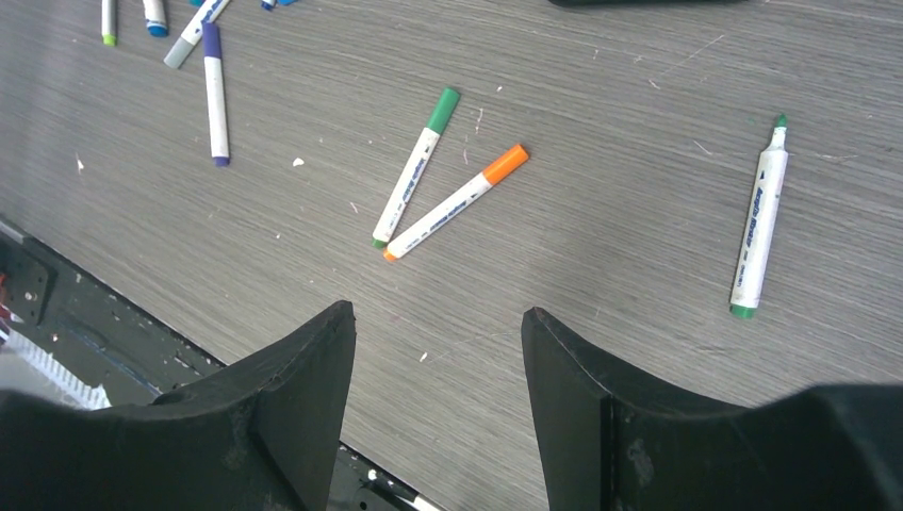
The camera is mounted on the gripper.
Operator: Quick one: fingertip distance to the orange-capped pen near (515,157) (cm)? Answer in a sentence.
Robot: From the end effector fingertips to the orange-capped pen near (515,157) it is 17.7 centimetres.
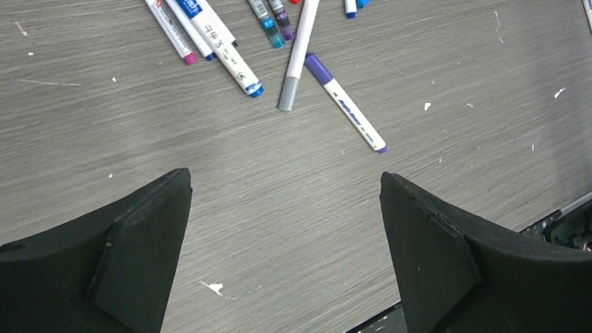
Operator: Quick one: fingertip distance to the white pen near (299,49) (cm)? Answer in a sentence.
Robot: From the end effector fingertips to the white pen near (299,49) it is 20.7 centimetres.
